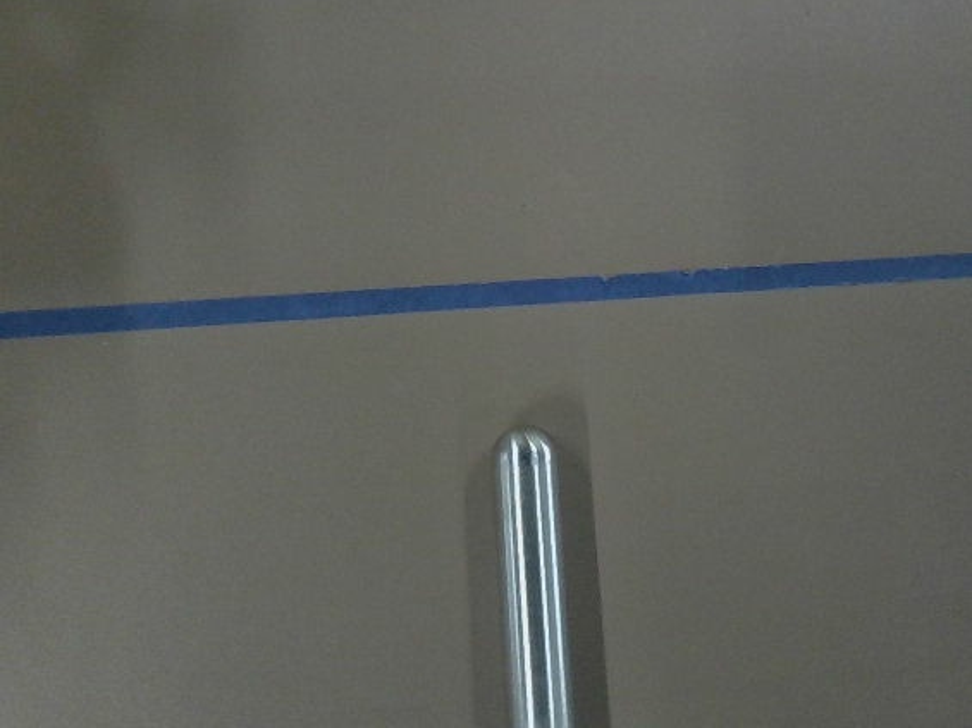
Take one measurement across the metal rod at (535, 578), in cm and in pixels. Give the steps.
True span ≈ 2.0 cm
Edge pixels: (504, 580), (561, 577)
Apparent span = sqrt((561 - 504)^2 + (580 - 577)^2) = 57 px
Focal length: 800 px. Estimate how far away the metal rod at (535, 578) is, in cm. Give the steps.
Distance = focal length * true span / apparent span = 800 * 2.0 / 57 = 28.1 cm
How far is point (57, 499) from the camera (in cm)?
28.7
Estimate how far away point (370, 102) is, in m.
0.300
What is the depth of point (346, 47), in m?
0.300
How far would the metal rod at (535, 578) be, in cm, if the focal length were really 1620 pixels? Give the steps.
Distance = focal length * true span / apparent span = 1620 * 2.0 / 57 = 56.8 cm
